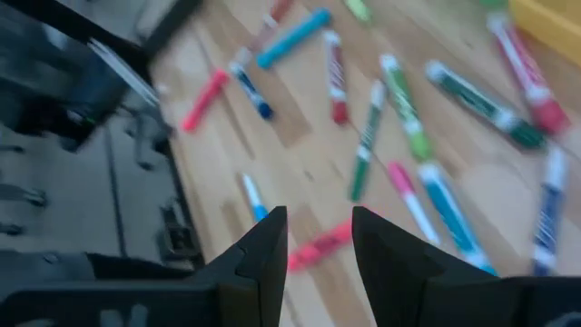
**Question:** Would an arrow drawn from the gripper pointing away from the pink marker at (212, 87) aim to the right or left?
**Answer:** Right.

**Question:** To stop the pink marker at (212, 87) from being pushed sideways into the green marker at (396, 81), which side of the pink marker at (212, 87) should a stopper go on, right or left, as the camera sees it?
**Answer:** Right.

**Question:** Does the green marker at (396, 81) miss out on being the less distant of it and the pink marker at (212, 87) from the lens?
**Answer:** No.

